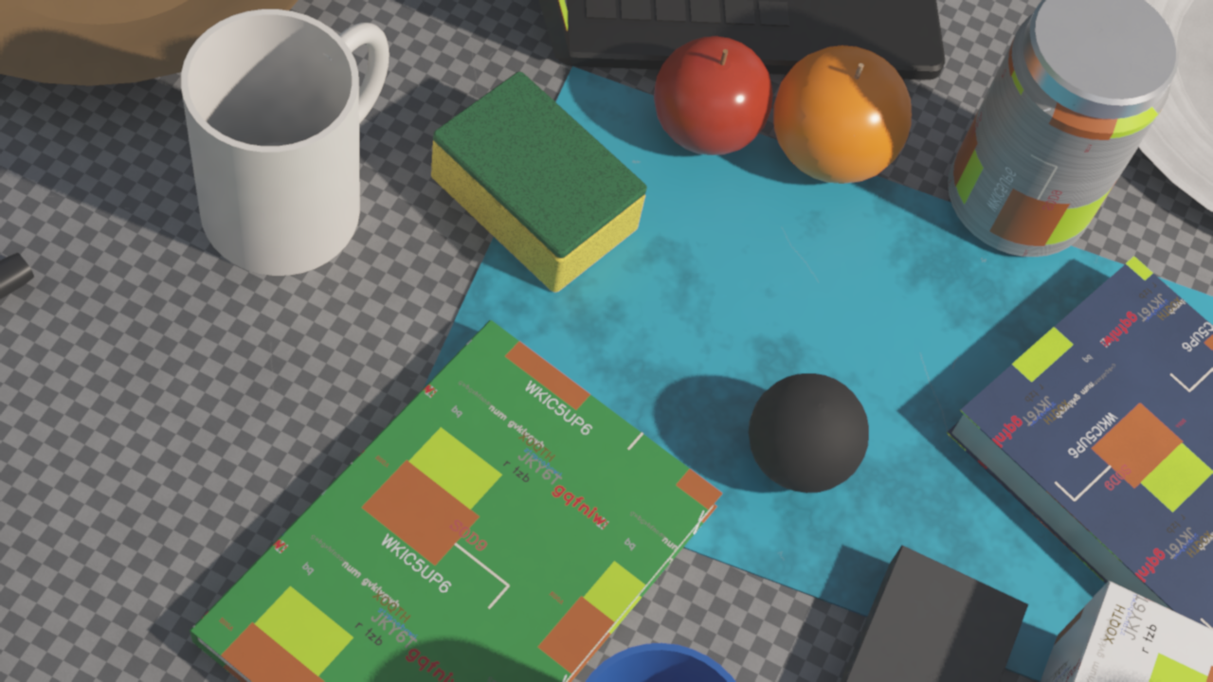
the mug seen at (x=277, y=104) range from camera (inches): 37
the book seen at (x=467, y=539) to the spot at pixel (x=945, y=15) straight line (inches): 17
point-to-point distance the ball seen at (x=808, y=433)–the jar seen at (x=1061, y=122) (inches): 7
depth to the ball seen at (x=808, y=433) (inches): 34
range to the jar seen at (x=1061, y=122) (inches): 35
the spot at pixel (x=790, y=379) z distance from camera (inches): 35
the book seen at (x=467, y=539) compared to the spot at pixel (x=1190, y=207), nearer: book seen at (x=467, y=539)
